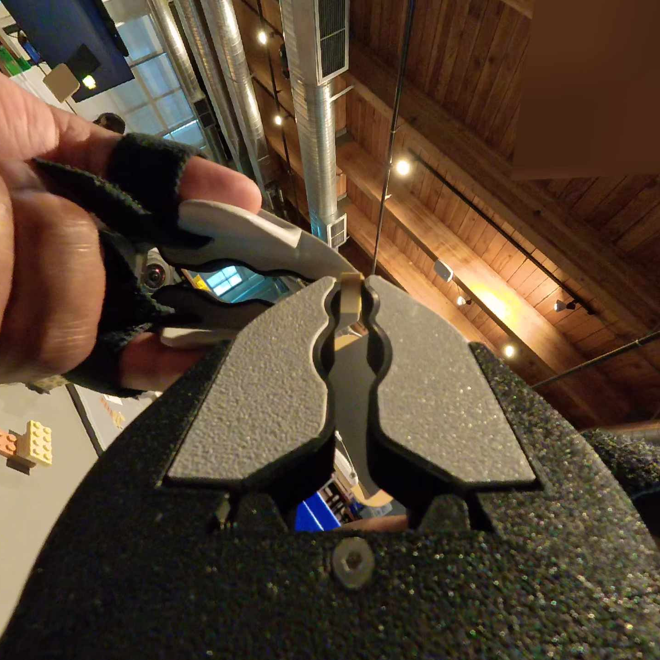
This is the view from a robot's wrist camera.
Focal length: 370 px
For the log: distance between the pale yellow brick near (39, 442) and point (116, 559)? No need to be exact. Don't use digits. twenty-six centimetres
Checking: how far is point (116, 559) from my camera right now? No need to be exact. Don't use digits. six centimetres
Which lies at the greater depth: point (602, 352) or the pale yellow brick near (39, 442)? point (602, 352)
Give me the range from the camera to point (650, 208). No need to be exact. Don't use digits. two hundred twenty-two centimetres
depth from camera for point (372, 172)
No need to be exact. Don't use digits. four hundred forty-three centimetres
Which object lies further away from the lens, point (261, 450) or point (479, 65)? point (479, 65)
